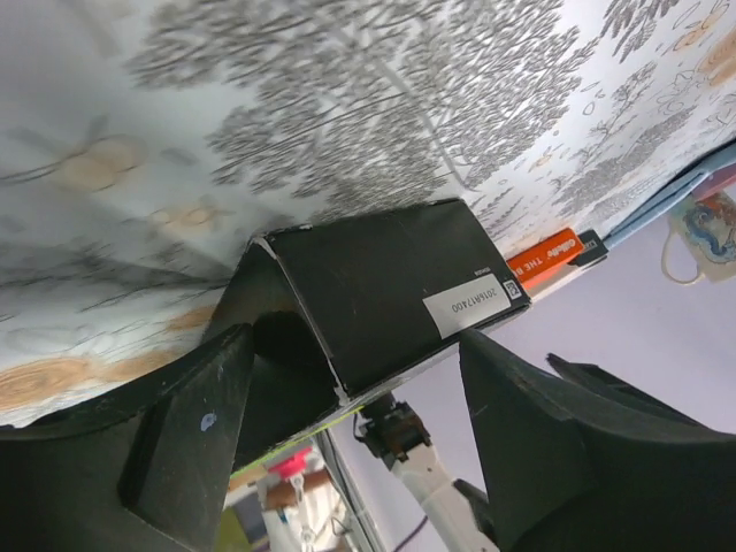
> Find the depth of the surface at (380, 150).
(A) 55 mm (B) 122 mm (C) 182 mm (D) 82 mm
(B) 122 mm
> Calculate the distance from the surface at (458, 77) to the surface at (380, 150).
(A) 40 mm (B) 27 mm (C) 60 mm
(B) 27 mm
> Now find how far the surface at (721, 274) is from the surface at (290, 261).
(A) 759 mm (B) 1439 mm
(A) 759 mm
> From where the camera sits, does the surface at (721, 274) lie nearer than the surface at (700, 485)?
(A) Yes (B) No
(B) No
> how far away is the surface at (75, 162) from the camera in this shot
(A) 18 mm (B) 76 mm (C) 37 mm
(B) 76 mm
> Tell me how much more distant the surface at (290, 261) is than the surface at (458, 77). Answer in mm.
20 mm
> Say the depth of the surface at (559, 219).
(A) 351 mm (B) 174 mm
(A) 351 mm
> how far the surface at (700, 485) from the surface at (559, 219)
(A) 1059 mm (B) 334 mm (C) 1886 mm (D) 595 mm
(B) 334 mm
